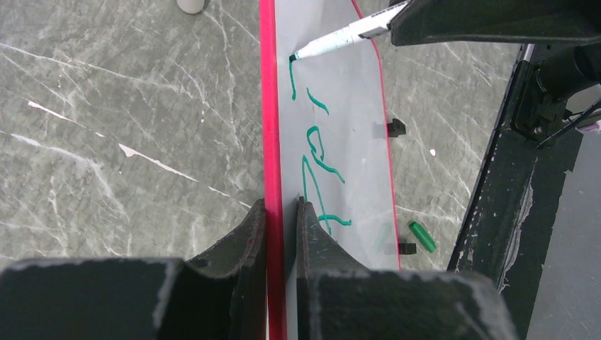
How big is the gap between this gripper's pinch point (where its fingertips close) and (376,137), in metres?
0.198

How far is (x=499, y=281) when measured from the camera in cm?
39.2

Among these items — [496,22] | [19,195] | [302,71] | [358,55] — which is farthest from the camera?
[19,195]

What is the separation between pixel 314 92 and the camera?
17.8 centimetres

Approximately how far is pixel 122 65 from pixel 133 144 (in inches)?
3.99

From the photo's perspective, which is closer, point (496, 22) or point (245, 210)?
point (496, 22)

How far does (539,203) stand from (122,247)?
0.538 metres

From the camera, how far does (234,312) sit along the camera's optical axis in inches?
2.51

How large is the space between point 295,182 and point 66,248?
31.9 cm

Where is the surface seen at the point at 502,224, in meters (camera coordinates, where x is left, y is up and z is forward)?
(-0.273, -0.070, 0.409)

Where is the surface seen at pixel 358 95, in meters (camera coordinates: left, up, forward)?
(-0.053, 0.068, 0.274)

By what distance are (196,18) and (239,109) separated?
135 millimetres

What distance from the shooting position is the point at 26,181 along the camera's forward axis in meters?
0.331

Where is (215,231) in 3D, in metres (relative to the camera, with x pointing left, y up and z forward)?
(0.097, -0.069, 0.352)

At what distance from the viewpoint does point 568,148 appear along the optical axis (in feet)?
1.458

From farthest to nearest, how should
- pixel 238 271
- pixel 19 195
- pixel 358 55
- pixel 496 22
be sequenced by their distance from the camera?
pixel 19 195 > pixel 358 55 > pixel 496 22 > pixel 238 271

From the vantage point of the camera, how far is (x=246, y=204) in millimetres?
363

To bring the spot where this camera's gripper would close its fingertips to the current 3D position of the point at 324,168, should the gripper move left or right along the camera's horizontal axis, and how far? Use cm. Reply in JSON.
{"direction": "right", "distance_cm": 2.1}

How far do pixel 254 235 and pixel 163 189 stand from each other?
28.9cm

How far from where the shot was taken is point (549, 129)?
439 millimetres

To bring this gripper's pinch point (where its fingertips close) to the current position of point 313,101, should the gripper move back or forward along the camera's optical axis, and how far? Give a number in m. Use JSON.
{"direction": "forward", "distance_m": 0.026}

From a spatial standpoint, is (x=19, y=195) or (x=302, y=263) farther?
(x=19, y=195)

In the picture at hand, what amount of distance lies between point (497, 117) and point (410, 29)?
1.286 feet

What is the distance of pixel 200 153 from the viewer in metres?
0.365

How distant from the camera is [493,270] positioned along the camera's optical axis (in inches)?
15.54

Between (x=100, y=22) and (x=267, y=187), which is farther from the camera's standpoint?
(x=100, y=22)

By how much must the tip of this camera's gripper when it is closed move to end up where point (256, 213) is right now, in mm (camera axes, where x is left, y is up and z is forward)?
(11, 1, -26)
